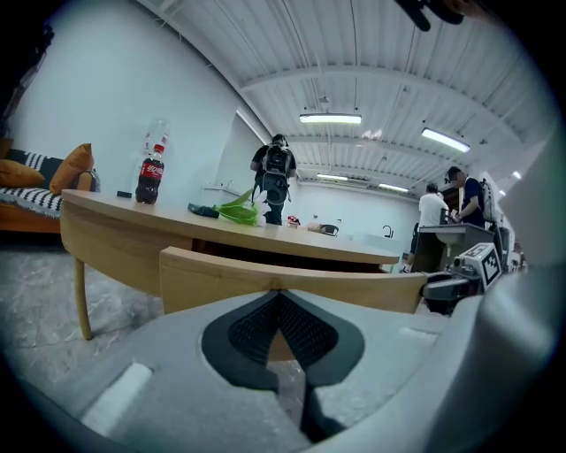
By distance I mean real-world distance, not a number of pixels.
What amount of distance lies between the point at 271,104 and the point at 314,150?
6.822ft

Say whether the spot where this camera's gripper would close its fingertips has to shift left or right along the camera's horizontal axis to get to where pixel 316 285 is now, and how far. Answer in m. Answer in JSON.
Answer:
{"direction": "right", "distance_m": 0.025}

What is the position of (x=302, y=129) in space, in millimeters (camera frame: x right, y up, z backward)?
(551, 2482, -3031)

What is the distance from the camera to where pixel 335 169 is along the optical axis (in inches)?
178.92

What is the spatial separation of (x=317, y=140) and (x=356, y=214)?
2990 millimetres

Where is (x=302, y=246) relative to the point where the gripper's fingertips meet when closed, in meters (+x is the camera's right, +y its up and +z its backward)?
(0.018, 0.027, -0.048)

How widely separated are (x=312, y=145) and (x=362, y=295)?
442.7cm

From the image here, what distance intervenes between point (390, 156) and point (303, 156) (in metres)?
2.798

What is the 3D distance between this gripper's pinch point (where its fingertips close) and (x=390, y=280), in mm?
136

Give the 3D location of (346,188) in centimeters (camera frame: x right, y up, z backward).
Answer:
(251.3, 141.0, -474.0)

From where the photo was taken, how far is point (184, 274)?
0.322 feet

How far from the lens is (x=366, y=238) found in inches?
80.98

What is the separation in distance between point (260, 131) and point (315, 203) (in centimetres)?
314.1

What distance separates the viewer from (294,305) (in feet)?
0.295

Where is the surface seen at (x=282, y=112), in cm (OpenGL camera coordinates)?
(3.8, 256.5, -253.1)

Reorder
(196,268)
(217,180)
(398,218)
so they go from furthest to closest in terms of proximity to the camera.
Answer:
(398,218) > (217,180) > (196,268)

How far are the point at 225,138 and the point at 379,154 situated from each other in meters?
4.010

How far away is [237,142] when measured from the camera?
2.463m

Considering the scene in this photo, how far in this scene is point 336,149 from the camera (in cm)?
351.6

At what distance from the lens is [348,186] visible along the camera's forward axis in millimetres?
4694

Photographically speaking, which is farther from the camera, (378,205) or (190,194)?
(378,205)

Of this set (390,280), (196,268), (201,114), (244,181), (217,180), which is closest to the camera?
(196,268)

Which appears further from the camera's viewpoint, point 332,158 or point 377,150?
point 332,158

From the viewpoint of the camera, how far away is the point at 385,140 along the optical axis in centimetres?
244.0

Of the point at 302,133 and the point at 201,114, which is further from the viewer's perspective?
the point at 302,133

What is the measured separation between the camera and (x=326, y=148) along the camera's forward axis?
360.9cm

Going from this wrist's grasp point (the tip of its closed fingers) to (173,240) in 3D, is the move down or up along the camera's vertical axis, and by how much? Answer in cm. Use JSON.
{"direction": "up", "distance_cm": 3.5}
